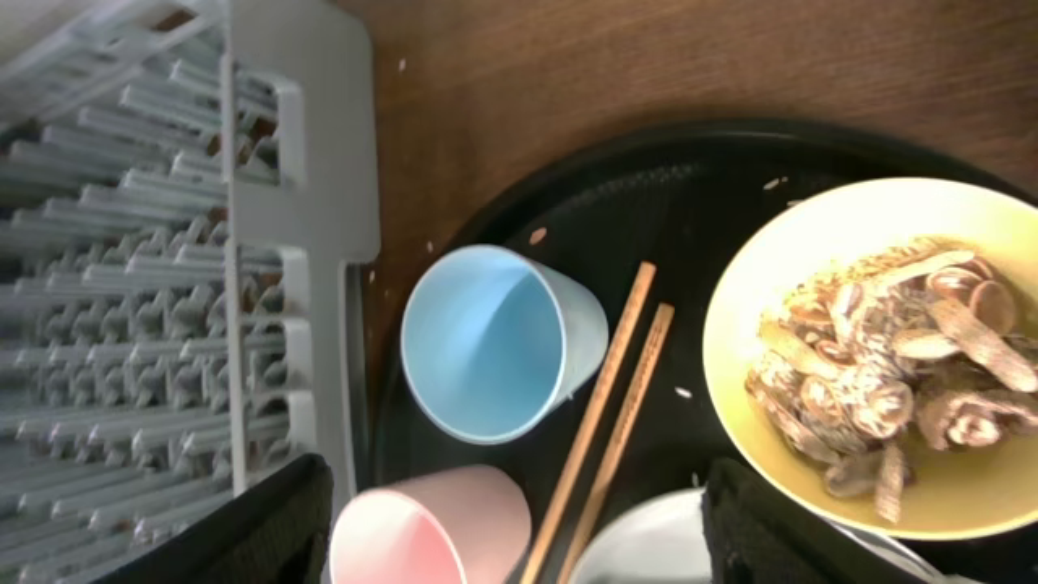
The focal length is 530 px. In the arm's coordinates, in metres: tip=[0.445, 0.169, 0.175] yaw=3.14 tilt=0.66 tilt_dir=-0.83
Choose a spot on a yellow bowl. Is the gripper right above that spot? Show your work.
Yellow bowl: at (970, 500)
Where the gripper would land: (687, 379)
Gap right in the image ≈ 0.096 m
Gap up in the image ≈ -0.030 m
Image right, in the arm's axes = (cos(yaw), sin(yaw)) = (cos(3.14), sin(3.14)) = (-1.000, 0.002)
Image up, in the arm's axes = (-sin(yaw), cos(yaw)) = (-0.002, -1.000)
Move = gap right × image right + gap up × image up = 0.096 × (-1.000, 0.002) + (-0.030) × (-0.002, -1.000) = (-0.096, 0.030) m
Goal = tip + move = (0.445, 0.169) + (-0.096, 0.030) = (0.349, 0.199) m
Distance to move = √((-0.096)² + 0.030²) = 0.101 m
Lined up (within 0.02 m)? 0.101 ≥ 0.02, so no
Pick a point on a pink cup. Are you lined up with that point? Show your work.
Pink cup: at (409, 544)
Where the gripper would land: (687, 379)
Gap right in the image ≈ -0.130 m
Gap up in the image ≈ -0.088 m
Image right, in the arm's axes = (cos(yaw), sin(yaw)) = (cos(3.14), sin(3.14)) = (-1.000, 0.002)
Image up, in the arm's axes = (-sin(yaw), cos(yaw)) = (-0.002, -1.000)
Move = gap right × image right + gap up × image up = -0.130 × (-1.000, 0.002) + (-0.088) × (-0.002, -1.000) = (0.130, 0.088) m
Goal = tip + move = (0.445, 0.169) + (0.130, 0.088) = (0.575, 0.257) m
Distance to move = √(0.130² + 0.088²) = 0.157 m
Lined up (within 0.02 m)? 0.157 ≥ 0.02, so no
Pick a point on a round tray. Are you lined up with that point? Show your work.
Round tray: at (665, 195)
Where the gripper would land: (687, 379)
Gap right in the image ≈ -0.009 m
Gap up in the image ≈ 0.089 m
Image right, in the arm's axes = (cos(yaw), sin(yaw)) = (cos(3.14), sin(3.14)) = (-1.000, 0.002)
Image up, in the arm's axes = (-sin(yaw), cos(yaw)) = (-0.002, -1.000)
Move = gap right × image right + gap up × image up = -0.009 × (-1.000, 0.002) + 0.089 × (-0.002, -1.000) = (0.009, -0.089) m
Goal = tip + move = (0.445, 0.169) + (0.009, -0.089) = (0.454, 0.080) m
Distance to move = √(0.009² + (-0.089)²) = 0.089 m
Lined up (within 0.02 m)? 0.089 ≥ 0.02, so no
